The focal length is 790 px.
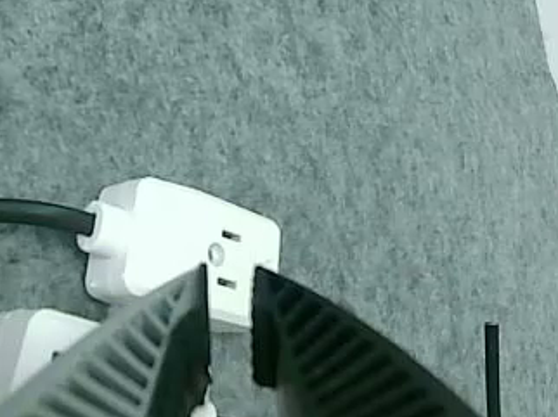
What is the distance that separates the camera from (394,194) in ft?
0.848

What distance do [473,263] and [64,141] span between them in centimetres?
19.1

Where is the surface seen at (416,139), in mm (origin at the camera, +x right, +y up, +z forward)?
(47, 24, 266)

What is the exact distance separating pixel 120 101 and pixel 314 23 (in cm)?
7.6

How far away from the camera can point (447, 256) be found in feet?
0.945

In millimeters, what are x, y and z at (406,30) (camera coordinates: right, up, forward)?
(43, 60, 260)

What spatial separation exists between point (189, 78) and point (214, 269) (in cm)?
4.6

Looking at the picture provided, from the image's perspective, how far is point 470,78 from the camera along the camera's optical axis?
29.9 cm

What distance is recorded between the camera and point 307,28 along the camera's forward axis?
21.7cm

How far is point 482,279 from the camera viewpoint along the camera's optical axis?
1.011 feet

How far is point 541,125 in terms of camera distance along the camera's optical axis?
0.363 meters

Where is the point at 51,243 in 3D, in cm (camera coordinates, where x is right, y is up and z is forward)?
(-4.4, -0.7, 15.2)

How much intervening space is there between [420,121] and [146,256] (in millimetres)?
146

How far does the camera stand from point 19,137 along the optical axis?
146mm

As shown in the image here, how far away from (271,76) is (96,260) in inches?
3.01

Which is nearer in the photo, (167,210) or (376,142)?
(167,210)

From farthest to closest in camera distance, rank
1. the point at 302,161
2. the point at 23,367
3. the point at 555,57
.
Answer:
the point at 555,57, the point at 302,161, the point at 23,367

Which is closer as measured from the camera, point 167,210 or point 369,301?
point 167,210

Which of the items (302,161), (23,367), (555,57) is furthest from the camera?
(555,57)

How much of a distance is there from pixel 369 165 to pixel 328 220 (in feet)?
0.094

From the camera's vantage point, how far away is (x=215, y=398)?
0.192 meters

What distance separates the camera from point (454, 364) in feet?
0.955
